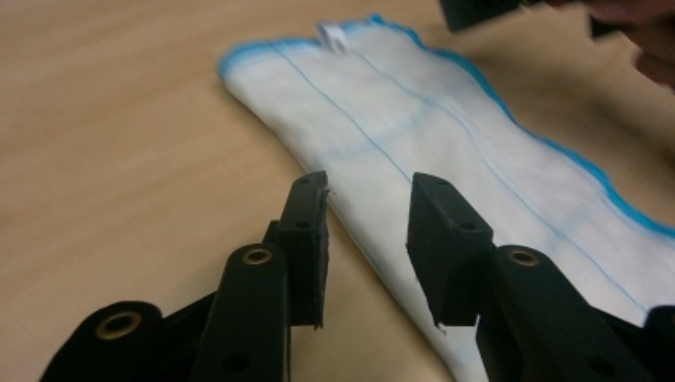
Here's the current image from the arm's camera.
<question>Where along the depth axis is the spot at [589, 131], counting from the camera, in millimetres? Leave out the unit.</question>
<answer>218</answer>
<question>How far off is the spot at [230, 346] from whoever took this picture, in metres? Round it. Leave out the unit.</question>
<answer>0.05</answer>
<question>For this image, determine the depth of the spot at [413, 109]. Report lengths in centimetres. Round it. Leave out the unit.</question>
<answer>21</answer>
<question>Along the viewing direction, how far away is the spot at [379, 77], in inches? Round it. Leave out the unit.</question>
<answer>9</answer>
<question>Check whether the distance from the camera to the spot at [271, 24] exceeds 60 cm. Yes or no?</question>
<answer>No</answer>
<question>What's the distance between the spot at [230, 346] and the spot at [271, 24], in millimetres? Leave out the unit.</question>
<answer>247</answer>
